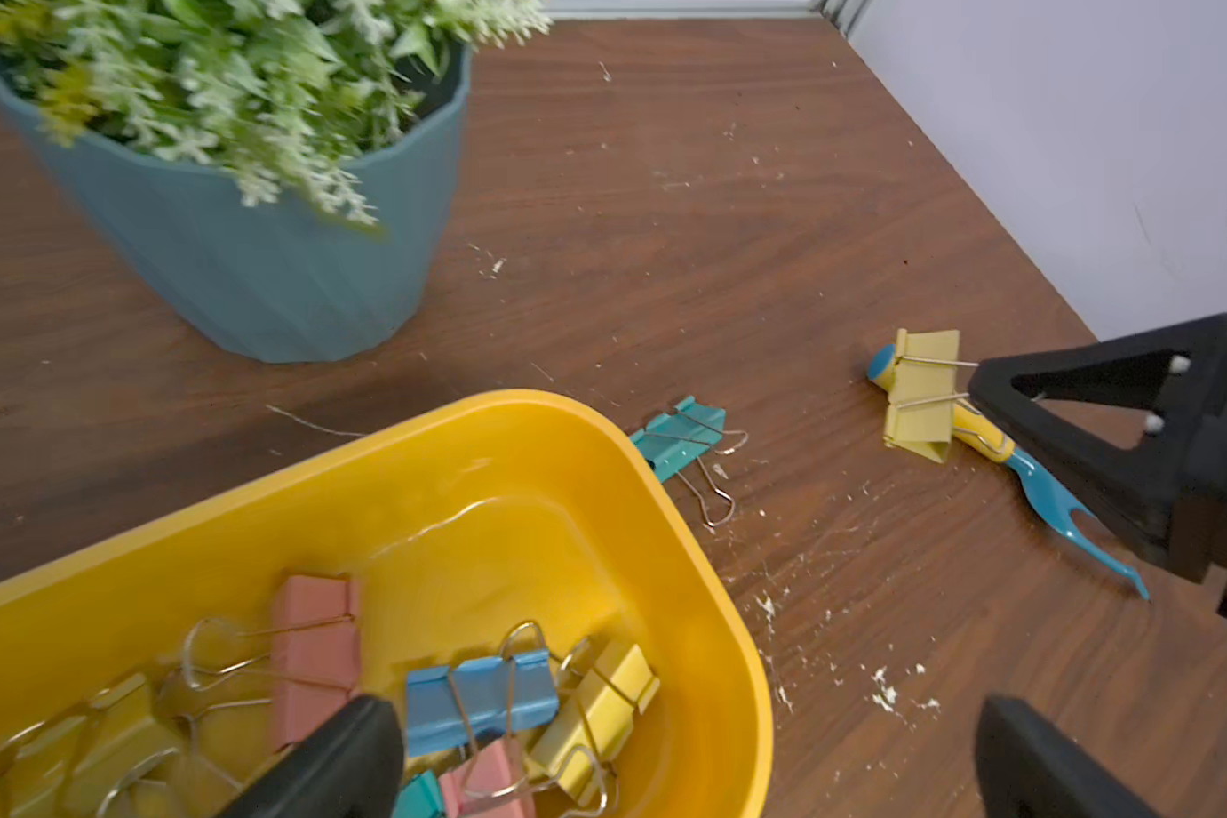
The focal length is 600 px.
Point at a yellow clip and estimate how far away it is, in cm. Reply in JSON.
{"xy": [616, 691], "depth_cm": 22.9}
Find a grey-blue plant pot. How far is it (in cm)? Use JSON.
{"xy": [296, 287], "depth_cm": 20.9}
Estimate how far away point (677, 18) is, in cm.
50.8
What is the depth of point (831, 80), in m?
0.548
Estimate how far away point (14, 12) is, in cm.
14.1
